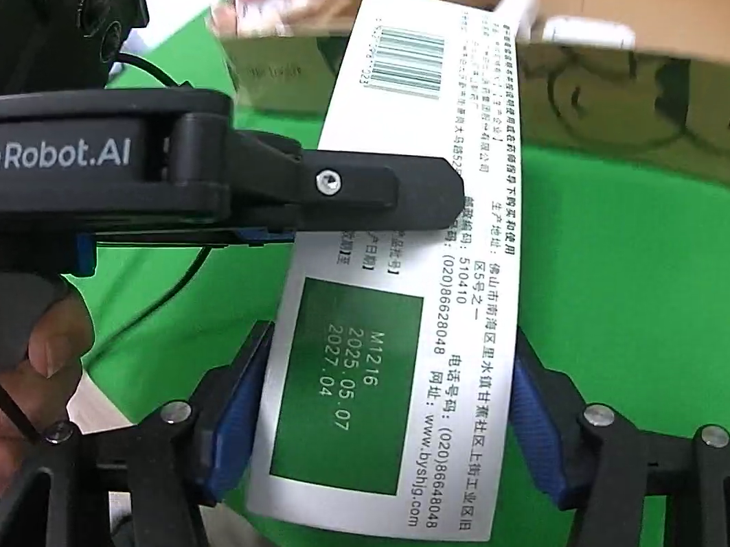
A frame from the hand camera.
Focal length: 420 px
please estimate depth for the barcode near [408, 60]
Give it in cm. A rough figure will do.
14 centimetres
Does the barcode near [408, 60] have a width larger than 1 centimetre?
yes
